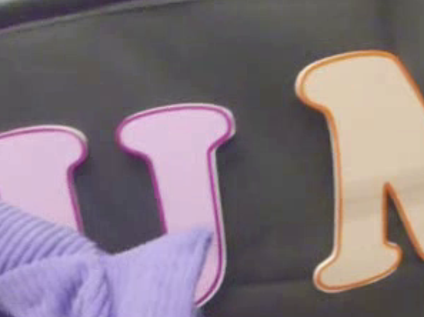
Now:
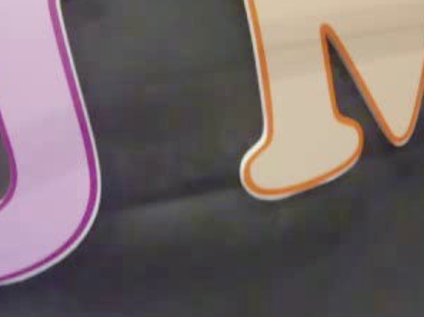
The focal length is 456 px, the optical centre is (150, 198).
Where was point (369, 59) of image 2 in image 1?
[415, 204]
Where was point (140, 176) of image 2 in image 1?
[250, 267]
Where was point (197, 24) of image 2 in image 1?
[302, 176]
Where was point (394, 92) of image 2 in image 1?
out of view
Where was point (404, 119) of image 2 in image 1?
out of view
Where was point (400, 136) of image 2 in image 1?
out of view
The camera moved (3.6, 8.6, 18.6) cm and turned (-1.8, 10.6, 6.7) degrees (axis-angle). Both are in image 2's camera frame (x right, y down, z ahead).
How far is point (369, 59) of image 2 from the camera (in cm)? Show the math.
Match in image 1: (415, 204)
Lens distortion: too large to triangulate
Depth by eye ≈ 31.7 cm
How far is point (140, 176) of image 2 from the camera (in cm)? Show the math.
Match in image 1: (250, 267)
Lens distortion: too large to triangulate
Depth by eye ≈ 33.9 cm
